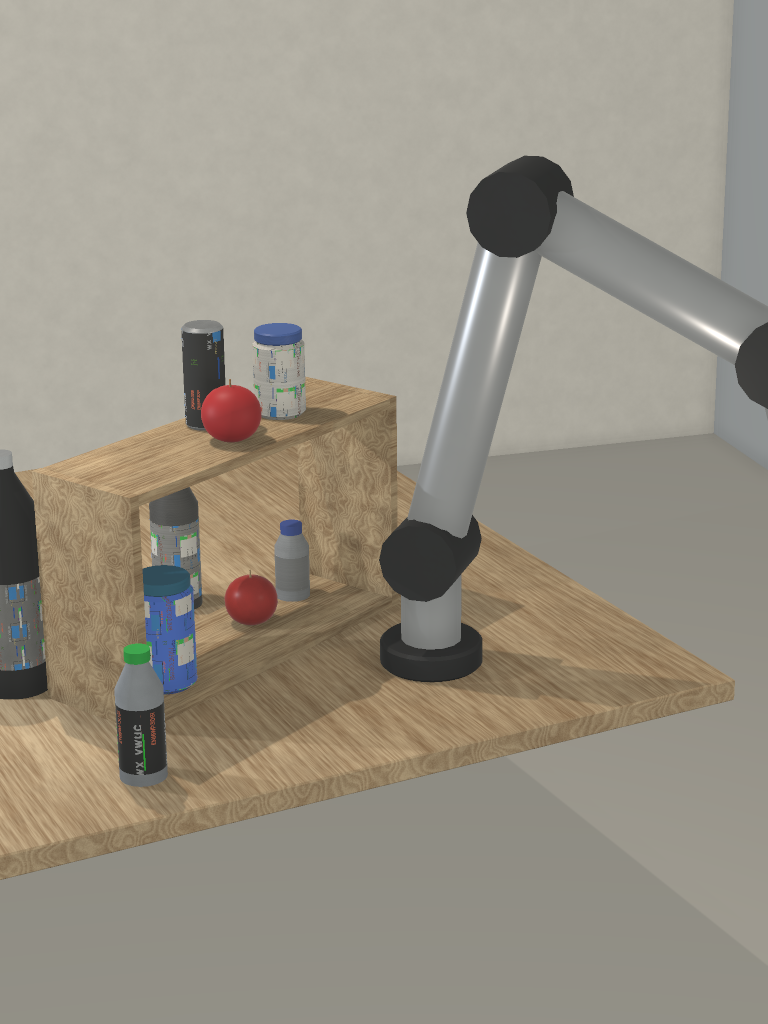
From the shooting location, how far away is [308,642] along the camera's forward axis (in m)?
2.708

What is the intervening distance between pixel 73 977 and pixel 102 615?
1338 millimetres

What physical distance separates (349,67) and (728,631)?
1959 millimetres

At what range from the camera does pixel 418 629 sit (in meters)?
2.614

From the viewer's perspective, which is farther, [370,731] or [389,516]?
[389,516]

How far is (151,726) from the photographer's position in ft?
7.637

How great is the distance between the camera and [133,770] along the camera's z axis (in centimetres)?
234.3

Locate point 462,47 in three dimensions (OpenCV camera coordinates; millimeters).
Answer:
(223, -1322, 5834)

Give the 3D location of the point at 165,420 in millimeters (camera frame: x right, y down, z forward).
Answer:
(-634, -266, 5949)

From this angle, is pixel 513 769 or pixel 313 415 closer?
pixel 313 415

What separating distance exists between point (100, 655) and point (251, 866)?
154.9 centimetres

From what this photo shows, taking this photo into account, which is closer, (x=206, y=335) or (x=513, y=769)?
(x=206, y=335)

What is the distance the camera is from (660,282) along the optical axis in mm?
2376

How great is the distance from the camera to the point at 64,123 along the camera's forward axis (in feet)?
18.338

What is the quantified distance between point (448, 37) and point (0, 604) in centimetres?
365.3

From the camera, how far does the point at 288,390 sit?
103.95 inches

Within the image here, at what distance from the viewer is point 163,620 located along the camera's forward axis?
8.233ft
